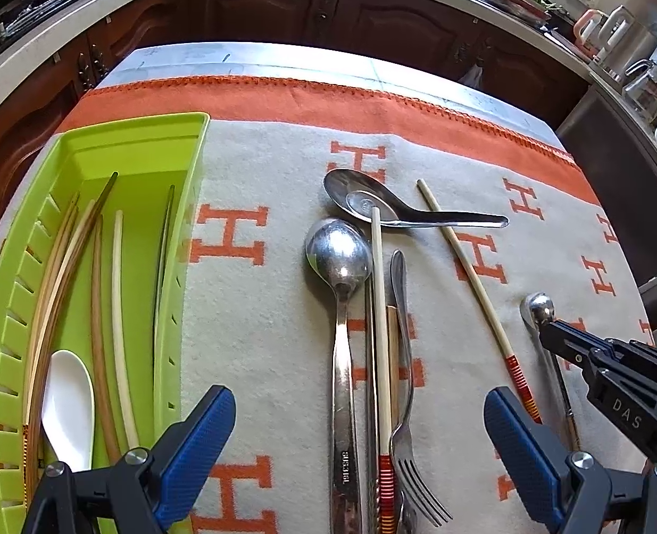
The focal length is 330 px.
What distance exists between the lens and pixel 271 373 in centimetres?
15.8

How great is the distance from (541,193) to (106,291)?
399 millimetres

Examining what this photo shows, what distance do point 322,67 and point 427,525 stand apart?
1.430ft

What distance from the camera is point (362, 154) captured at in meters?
0.256

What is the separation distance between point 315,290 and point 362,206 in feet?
0.223

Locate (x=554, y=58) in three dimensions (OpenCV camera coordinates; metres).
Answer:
(0.597, -0.606, 0.603)

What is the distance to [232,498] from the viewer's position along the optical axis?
0.399 ft

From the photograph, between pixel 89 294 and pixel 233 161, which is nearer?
pixel 89 294

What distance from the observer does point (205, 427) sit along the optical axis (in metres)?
0.087

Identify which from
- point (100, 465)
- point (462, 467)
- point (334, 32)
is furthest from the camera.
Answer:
point (334, 32)

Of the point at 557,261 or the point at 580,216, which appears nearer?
the point at 557,261

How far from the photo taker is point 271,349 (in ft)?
0.541

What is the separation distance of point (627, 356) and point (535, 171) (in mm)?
253

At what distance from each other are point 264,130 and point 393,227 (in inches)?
5.29

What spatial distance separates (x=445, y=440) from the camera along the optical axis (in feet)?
0.503

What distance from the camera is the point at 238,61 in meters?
0.322

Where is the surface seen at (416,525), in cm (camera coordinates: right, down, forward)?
(4.3, 13.2, 12.5)

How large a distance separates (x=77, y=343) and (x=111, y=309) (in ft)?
0.096

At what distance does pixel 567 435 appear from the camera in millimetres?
162

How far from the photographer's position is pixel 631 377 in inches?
4.35

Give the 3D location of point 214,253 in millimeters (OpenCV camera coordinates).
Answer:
(-68, -9, 187)

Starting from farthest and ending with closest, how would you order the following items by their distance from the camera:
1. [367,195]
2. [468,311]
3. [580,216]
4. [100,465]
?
[580,216], [367,195], [468,311], [100,465]

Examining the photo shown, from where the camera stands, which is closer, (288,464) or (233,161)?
(288,464)
